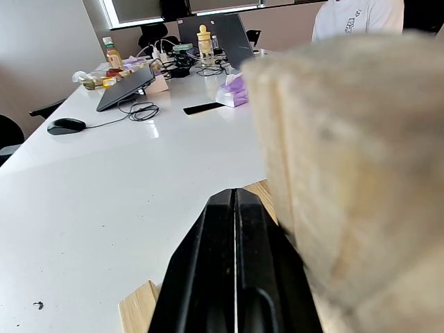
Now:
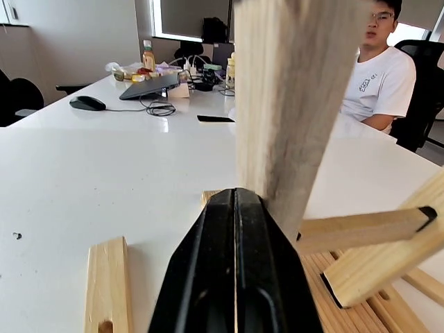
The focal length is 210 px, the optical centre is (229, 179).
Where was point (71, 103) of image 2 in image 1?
[49, 130]
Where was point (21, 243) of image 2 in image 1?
[44, 312]
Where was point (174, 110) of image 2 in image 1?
[157, 109]
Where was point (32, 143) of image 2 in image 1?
[23, 190]
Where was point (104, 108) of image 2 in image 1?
[84, 127]
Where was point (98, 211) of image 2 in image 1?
[113, 252]
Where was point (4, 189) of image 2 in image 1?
[9, 253]
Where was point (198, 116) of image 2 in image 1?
[185, 110]
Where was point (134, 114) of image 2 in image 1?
[118, 125]
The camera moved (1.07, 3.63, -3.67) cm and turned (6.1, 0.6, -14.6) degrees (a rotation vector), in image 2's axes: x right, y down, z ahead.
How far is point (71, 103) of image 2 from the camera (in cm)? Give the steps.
In image 1: (49, 130)
Lens distortion: small
With the camera's turn undone = (49, 130) rotated by (-6.1, -0.6, 14.6) degrees = (66, 110)
Parallax in y = 110 - 103 = 7 px, too small to triangulate
Estimated depth ≈ 65.4 cm
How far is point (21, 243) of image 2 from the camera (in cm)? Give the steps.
In image 1: (44, 312)
Lens distortion: small
With the camera's turn undone = (44, 312) rotated by (-6.1, -0.6, 14.6) degrees = (-5, 290)
Parallax in y = 290 - 243 = 47 px
Pixels from centre = 290 - 179 = 111 px
Depth = (focal length * move down - pixels from centre * move ahead) / parallax = (210 * 3.63 - 111 * (-3.67)) / 47 = (762.3 - (-407.37)) / 47 = 1169.67 / 47 = 24.9 cm
